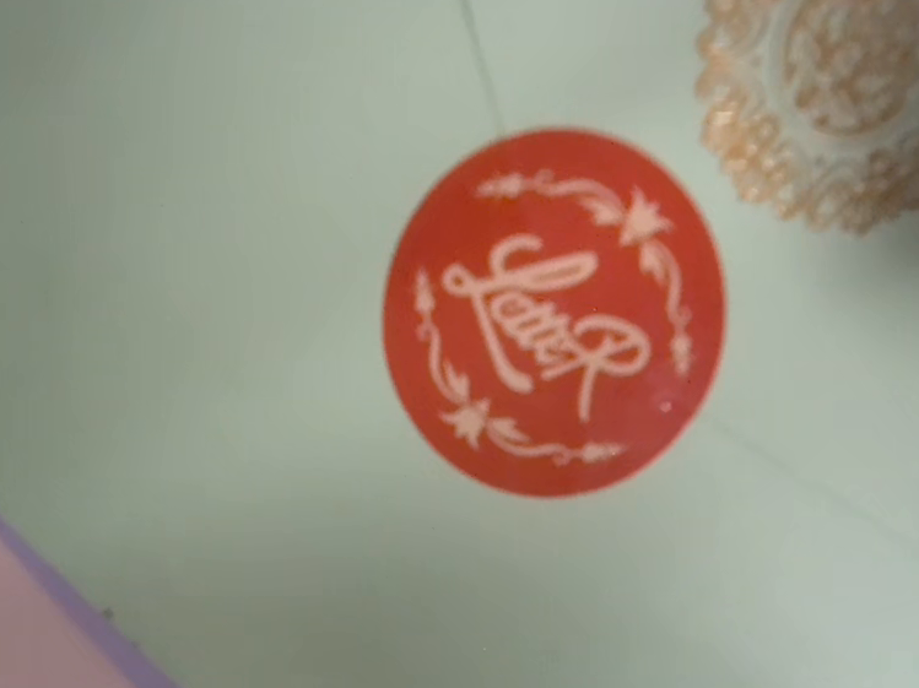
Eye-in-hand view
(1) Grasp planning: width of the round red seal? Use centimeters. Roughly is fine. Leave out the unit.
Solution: 3
